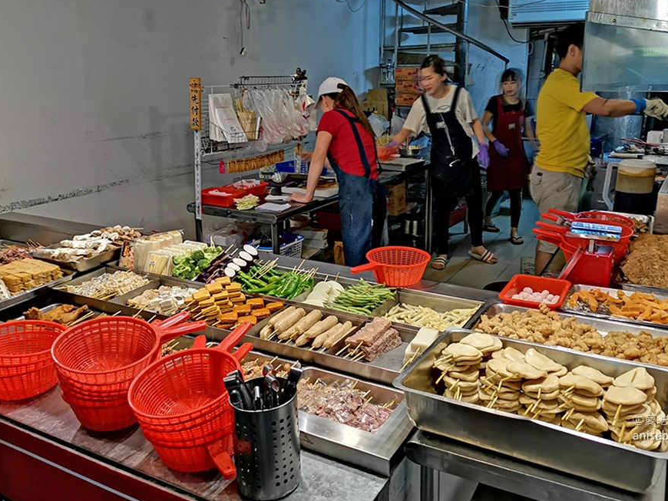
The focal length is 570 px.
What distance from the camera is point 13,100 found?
108 inches

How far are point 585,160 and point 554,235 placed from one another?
1592mm

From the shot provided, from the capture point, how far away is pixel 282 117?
499 cm

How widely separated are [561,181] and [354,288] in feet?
7.19

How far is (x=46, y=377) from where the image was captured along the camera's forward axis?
1.89 m

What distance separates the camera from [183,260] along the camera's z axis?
278 cm

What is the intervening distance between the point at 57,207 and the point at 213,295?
6.59 feet

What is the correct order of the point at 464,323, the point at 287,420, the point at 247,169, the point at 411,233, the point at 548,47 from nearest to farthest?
the point at 287,420 < the point at 464,323 < the point at 247,169 < the point at 411,233 < the point at 548,47

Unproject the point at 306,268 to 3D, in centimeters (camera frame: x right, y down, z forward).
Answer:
(-13, 9, 278)

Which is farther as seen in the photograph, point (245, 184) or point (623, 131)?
point (623, 131)

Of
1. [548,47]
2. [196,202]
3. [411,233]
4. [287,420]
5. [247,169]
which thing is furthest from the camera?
[548,47]

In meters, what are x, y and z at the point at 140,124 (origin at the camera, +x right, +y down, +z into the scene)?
(-1.52, -1.00, 4.55)

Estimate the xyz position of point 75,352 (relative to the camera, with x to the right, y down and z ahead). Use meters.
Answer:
(-0.79, 0.31, 1.80)

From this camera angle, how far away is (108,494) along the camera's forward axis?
5.27 feet

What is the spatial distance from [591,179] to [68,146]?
200 inches

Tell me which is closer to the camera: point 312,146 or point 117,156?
point 117,156

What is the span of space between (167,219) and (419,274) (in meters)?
3.11

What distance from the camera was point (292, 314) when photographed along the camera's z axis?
2.22 metres

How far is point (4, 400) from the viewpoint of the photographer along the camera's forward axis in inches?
73.3

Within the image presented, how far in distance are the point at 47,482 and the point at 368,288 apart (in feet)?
4.38

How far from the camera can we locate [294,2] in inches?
249

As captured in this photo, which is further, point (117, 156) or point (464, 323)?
point (117, 156)

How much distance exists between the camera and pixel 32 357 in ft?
5.91
